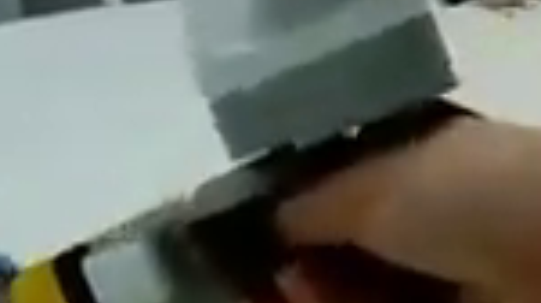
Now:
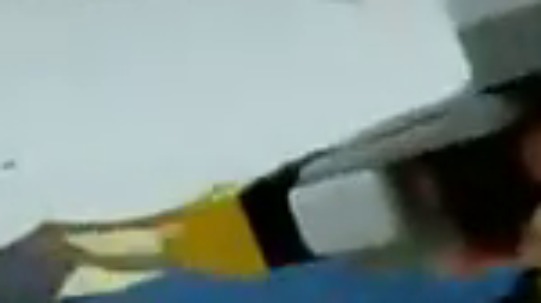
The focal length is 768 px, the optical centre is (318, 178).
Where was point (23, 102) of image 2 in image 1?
out of view
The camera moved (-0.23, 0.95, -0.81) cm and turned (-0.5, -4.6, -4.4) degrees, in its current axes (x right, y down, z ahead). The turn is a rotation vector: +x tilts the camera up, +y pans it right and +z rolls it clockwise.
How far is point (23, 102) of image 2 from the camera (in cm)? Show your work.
In image 1: out of view, so can't triangulate
Estimated depth ≈ 55.6 cm
